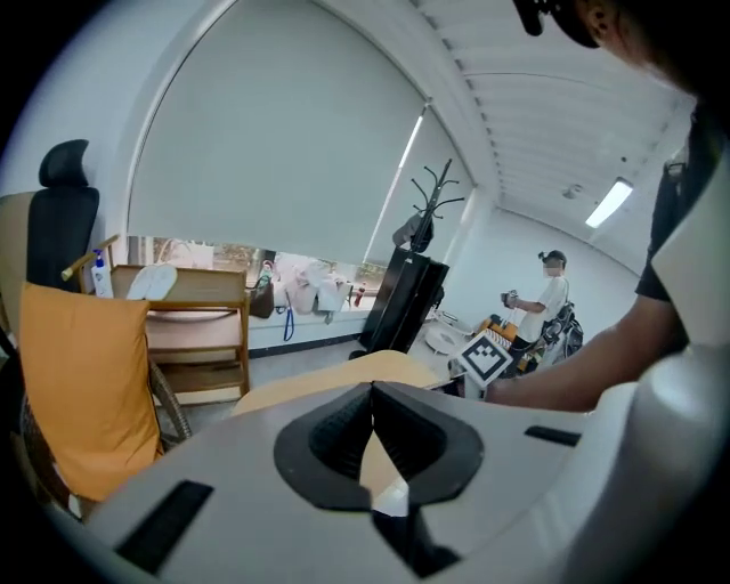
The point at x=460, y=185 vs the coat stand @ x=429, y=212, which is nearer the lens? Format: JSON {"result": "coat stand @ x=429, y=212"}
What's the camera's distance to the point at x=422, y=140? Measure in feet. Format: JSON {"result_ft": 4.3}
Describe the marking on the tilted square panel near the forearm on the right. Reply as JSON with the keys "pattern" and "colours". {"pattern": "blocky square fiducial marker", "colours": ["black", "white"]}
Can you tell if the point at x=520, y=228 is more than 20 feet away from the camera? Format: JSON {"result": false}
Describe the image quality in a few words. Fisheye distortion with dark corners, slightly soft
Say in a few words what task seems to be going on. Operating or testing hand-held grippers
